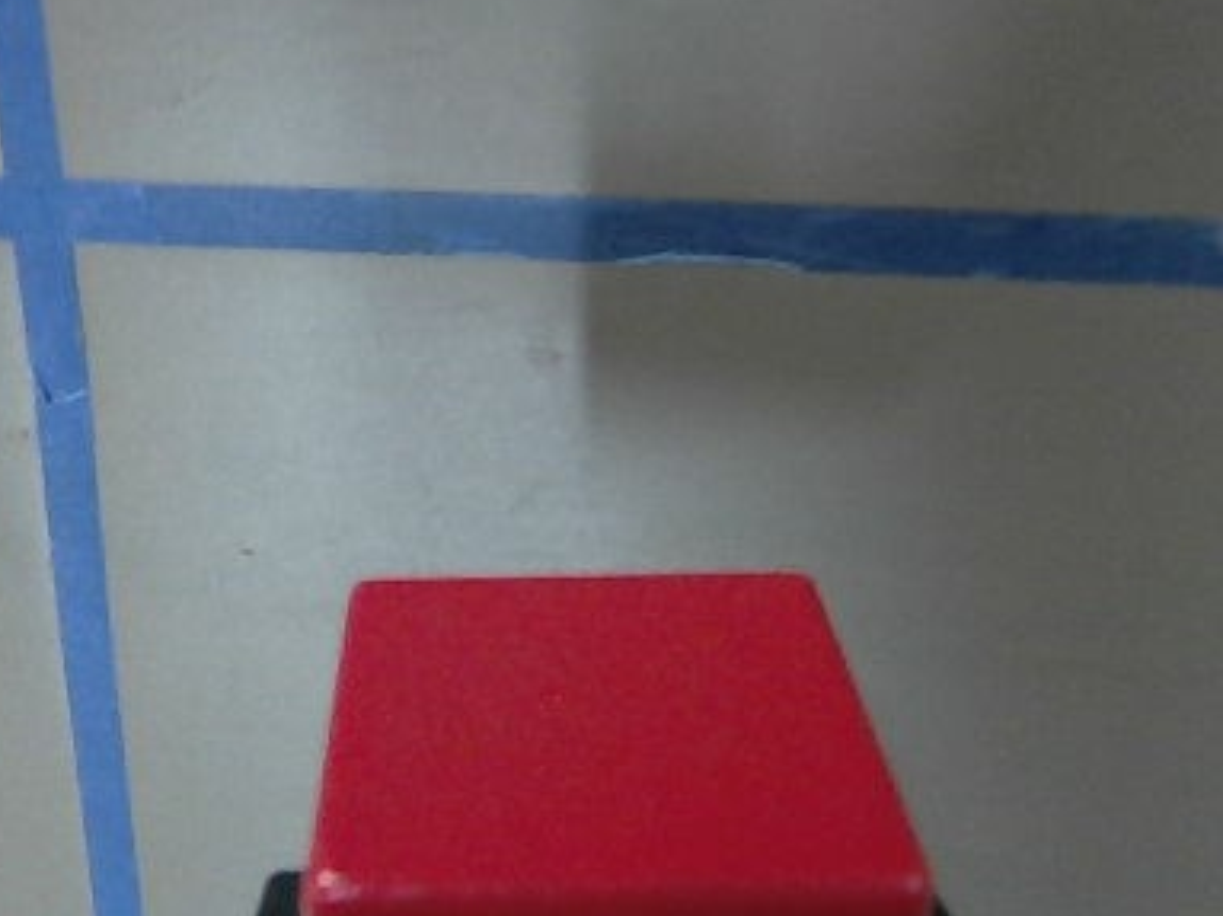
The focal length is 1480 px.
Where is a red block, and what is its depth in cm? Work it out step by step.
Location: (614, 901)
Edge pixels: (308, 874), (924, 874)
Size in pixels = 924 - 308 = 616 px
Actual size: about 5.1 cm
Depth = focal length * actual size / size in pixels = 1480 * 5.1 / 616 = 12.3 cm
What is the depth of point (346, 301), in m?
0.234
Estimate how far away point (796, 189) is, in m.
0.215
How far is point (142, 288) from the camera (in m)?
0.239
